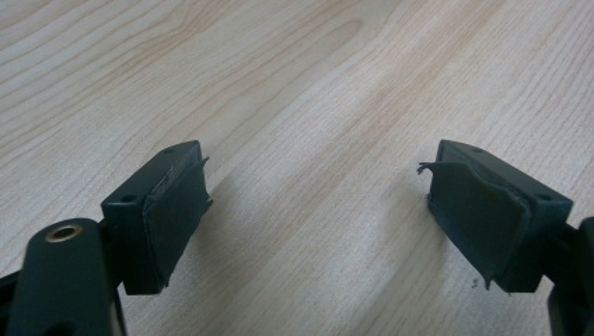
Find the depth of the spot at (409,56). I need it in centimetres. I'd estimate 14.1 cm.
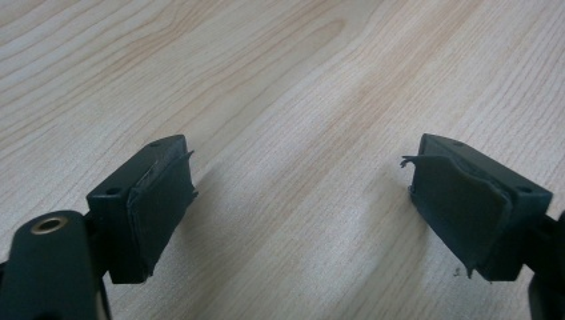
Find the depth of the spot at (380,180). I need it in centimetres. I'd estimate 11.4 cm.
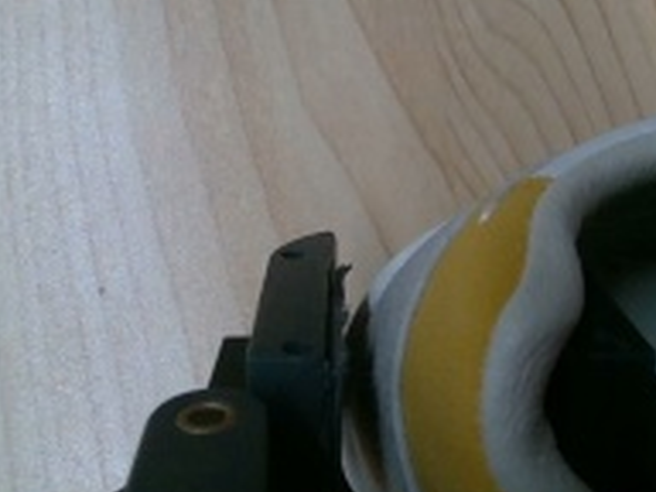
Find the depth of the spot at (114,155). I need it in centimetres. I'd estimate 14.3 cm.
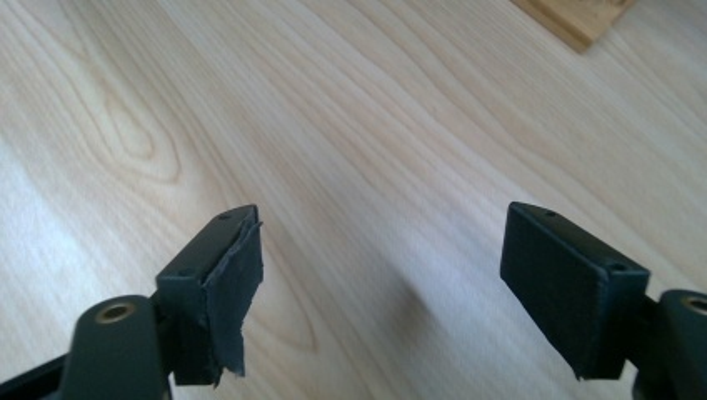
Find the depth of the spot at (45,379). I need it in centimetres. I'd estimate 5.6 cm.
